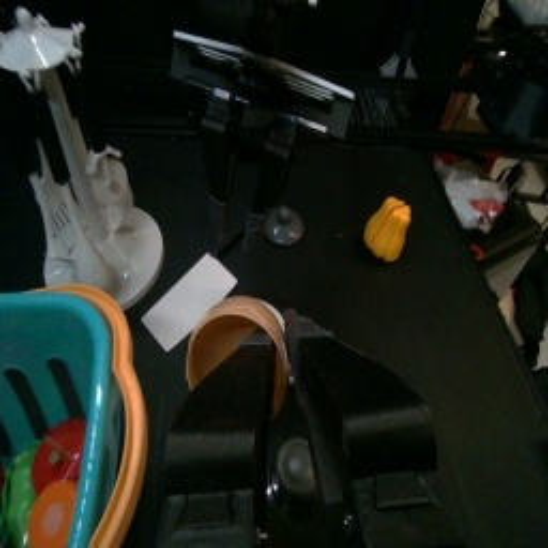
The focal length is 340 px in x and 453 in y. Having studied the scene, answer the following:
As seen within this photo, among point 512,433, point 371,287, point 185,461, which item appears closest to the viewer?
point 185,461

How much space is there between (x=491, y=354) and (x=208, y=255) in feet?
1.25

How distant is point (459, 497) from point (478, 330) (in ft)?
0.57

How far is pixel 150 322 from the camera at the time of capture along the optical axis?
40.4cm

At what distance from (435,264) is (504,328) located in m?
0.11

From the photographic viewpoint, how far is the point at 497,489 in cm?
34.1

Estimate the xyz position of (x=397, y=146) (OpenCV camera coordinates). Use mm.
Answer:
(231, -185, 635)

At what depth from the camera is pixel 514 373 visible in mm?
410

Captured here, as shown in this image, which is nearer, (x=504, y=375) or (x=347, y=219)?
(x=504, y=375)

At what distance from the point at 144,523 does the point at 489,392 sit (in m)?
0.39

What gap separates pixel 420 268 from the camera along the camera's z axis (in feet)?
1.59

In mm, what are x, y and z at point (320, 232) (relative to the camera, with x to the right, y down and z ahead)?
(68, -50, 507)

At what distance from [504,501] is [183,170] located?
1.756ft

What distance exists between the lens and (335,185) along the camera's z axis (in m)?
0.57

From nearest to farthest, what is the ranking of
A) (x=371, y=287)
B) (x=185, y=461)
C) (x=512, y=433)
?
(x=185, y=461)
(x=512, y=433)
(x=371, y=287)

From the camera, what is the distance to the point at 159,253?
44.4cm

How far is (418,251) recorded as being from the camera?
1.651 ft

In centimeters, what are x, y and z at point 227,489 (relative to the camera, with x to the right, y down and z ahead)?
(-1.0, 3.3, 6.9)

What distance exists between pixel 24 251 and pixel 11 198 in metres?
0.09

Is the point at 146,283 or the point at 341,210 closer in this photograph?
the point at 146,283

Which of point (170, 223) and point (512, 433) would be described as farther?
point (170, 223)

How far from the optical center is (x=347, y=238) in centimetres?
50.5

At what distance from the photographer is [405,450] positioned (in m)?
0.07
